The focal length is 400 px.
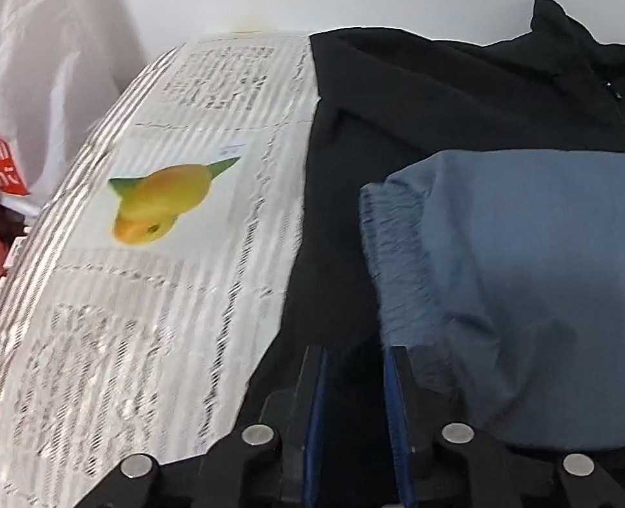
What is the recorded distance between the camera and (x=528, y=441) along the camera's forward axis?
0.383 feet

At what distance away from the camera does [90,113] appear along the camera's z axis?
0.344 meters

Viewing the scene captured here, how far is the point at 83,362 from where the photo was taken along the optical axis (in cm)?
15.6

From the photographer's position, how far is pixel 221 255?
188mm

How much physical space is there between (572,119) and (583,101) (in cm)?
3.7

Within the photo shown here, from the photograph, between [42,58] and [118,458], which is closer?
[118,458]

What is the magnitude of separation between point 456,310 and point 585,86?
0.273 m

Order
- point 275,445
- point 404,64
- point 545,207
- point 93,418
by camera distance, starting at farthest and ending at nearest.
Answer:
1. point 404,64
2. point 545,207
3. point 93,418
4. point 275,445

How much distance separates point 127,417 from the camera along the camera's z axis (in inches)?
5.62

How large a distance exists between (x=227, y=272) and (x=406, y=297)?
83mm

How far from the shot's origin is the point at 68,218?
0.677 feet

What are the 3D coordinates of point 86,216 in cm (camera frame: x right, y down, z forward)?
(-13.3, -2.2, 20.6)

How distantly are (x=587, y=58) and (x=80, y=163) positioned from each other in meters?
0.420

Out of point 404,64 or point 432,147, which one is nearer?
point 432,147

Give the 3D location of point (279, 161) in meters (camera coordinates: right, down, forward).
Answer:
(-0.019, -0.052, 0.223)

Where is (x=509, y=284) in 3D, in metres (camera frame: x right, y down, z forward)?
(0.079, 0.013, 0.146)

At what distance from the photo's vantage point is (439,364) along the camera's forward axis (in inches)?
5.08

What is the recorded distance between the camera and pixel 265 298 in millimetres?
175

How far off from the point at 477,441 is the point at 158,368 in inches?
5.20

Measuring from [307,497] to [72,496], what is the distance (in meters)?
0.128

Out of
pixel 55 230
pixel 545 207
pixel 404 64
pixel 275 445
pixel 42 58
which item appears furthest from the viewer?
pixel 42 58

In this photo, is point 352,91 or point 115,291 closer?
point 115,291

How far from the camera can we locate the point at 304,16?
1.035 ft
